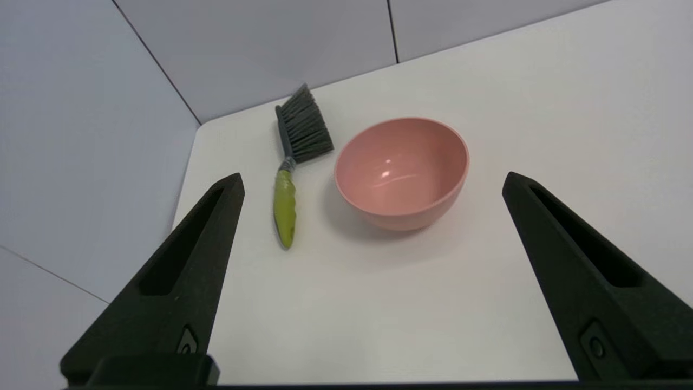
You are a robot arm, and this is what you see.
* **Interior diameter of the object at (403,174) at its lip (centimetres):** 14.1
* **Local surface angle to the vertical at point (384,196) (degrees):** 71
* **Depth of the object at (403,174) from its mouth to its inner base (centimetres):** 6.4
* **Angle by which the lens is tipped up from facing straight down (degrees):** 43
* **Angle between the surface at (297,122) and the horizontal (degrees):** 16
